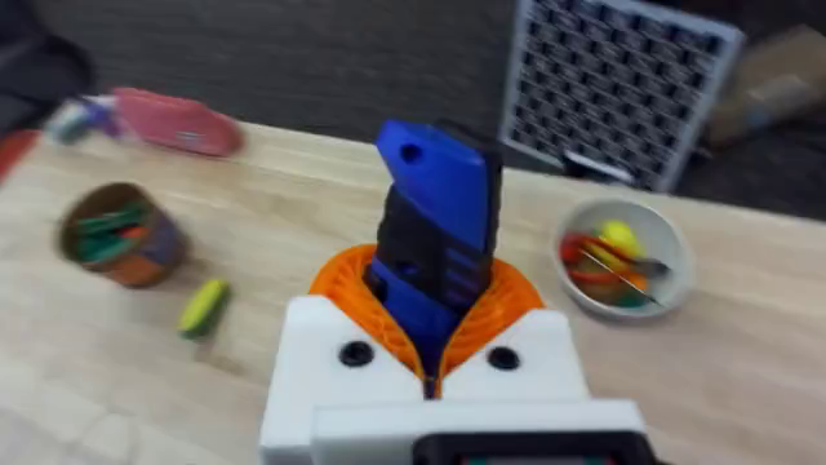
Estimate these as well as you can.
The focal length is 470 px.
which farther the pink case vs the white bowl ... the pink case
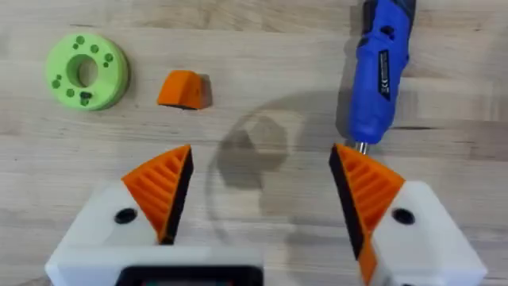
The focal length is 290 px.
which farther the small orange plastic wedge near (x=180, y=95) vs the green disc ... the green disc
